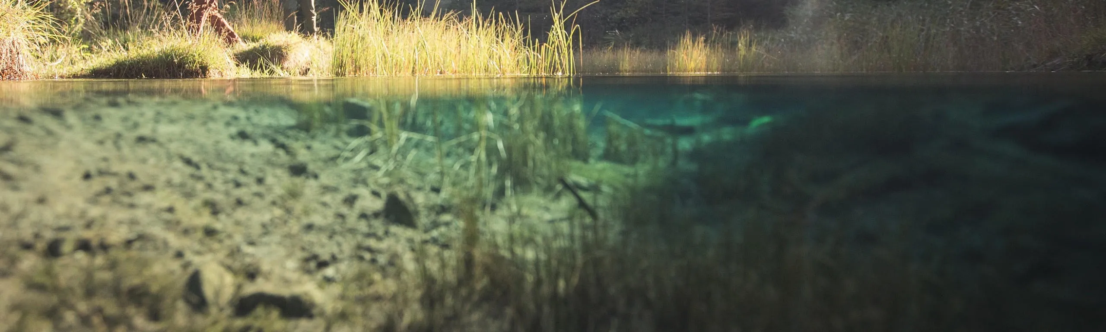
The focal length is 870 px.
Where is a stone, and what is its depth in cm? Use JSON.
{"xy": [281, 300], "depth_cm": 124.2}
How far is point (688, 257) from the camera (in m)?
1.306
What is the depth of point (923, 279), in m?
1.258
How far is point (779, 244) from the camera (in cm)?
131.7
